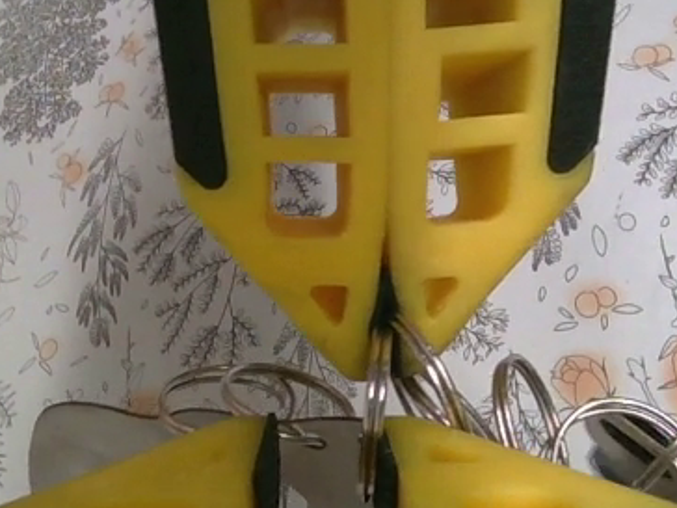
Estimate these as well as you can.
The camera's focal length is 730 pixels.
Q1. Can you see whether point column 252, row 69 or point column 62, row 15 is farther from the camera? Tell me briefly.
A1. Probably point column 62, row 15.

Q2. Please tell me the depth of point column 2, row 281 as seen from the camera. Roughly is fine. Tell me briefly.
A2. The camera is 34 cm from point column 2, row 281.

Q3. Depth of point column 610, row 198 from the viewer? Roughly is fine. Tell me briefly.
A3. Its depth is about 25 cm.

